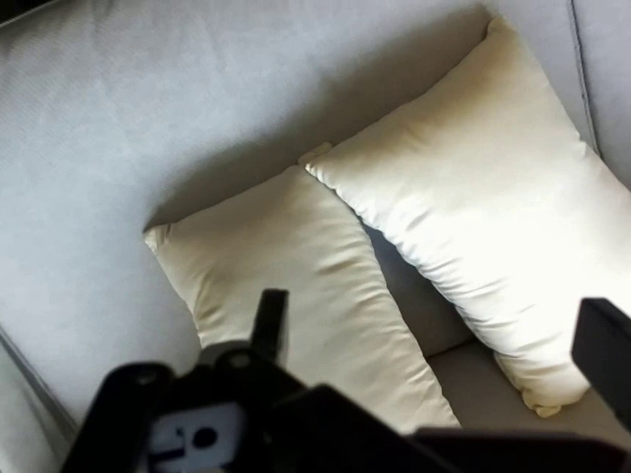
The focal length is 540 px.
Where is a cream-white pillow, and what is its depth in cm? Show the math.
Position in the image: (472, 176)
Edge pixels: (435, 283), (601, 161)
Size in the image = √((601 − 435)² + (283 − 161)²) = 206 px
Actual size ≈ 24.1 cm
Depth = focal length × actual size ÷ size in the image = 540 × 24.1 ÷ 206 = 63.2 cm
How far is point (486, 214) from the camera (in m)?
0.581
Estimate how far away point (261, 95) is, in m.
0.660
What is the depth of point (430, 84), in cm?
67.2
